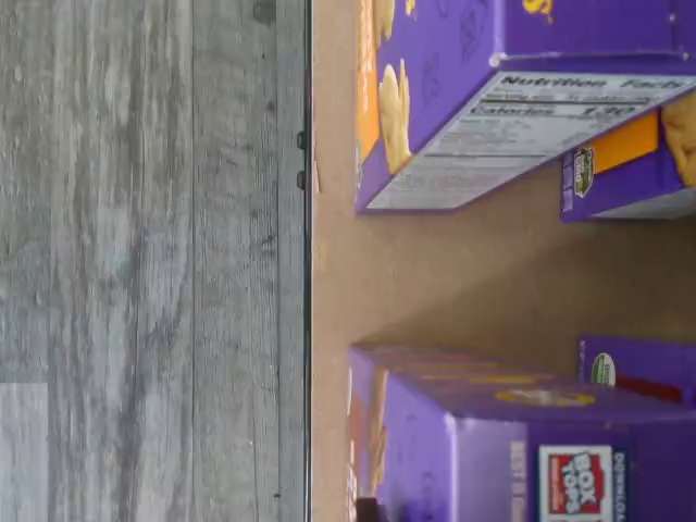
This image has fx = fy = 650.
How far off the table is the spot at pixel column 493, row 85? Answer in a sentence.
It's 189 millimeters up.
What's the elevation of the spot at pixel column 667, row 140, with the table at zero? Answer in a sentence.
It's 87 millimeters up.
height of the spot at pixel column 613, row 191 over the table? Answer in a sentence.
Its height is 50 millimeters.
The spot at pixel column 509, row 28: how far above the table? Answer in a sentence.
Its height is 200 millimeters.
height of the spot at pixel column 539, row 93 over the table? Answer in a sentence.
Its height is 184 millimeters.
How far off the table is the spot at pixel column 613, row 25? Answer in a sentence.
It's 201 millimeters up.
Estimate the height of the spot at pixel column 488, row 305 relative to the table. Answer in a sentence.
It's 0 millimeters up.
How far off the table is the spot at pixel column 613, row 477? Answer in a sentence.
It's 201 millimeters up.
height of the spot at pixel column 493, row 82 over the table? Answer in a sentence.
It's 190 millimeters up.
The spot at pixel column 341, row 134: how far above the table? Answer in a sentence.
Its height is 0 millimeters.
